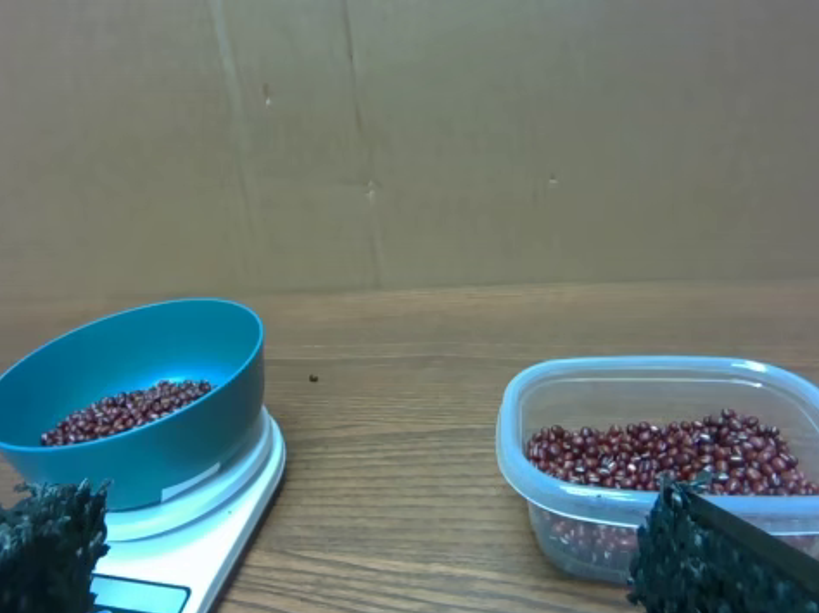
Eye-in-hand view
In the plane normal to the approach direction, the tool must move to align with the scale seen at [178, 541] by 11 centimetres left and 17 centimetres down.
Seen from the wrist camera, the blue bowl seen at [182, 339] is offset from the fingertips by 15 centimetres left.
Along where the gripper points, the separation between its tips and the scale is 15 centimetres.
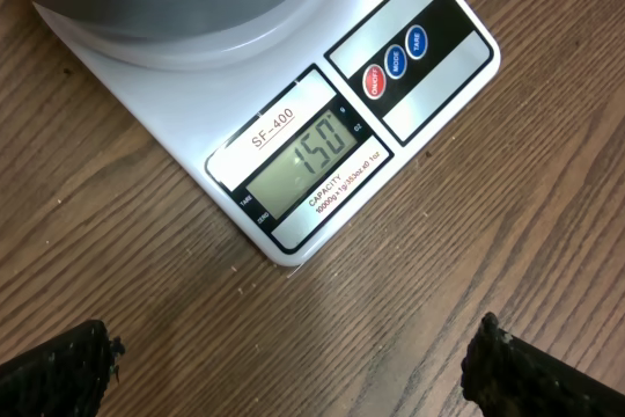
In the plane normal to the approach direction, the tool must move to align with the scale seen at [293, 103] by 0 centimetres left and 4 centimetres up.
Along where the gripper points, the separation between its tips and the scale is 10 centimetres.
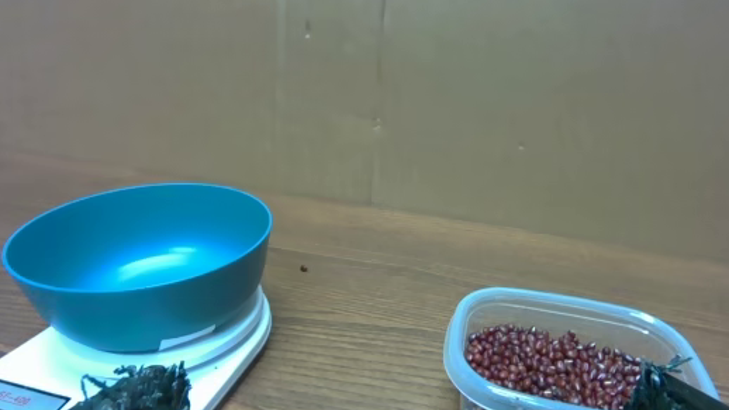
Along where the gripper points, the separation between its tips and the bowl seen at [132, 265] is 25 centimetres.
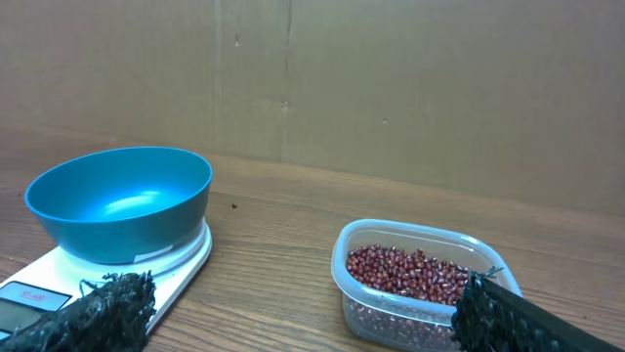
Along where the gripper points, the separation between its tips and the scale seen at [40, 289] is 14 centimetres.
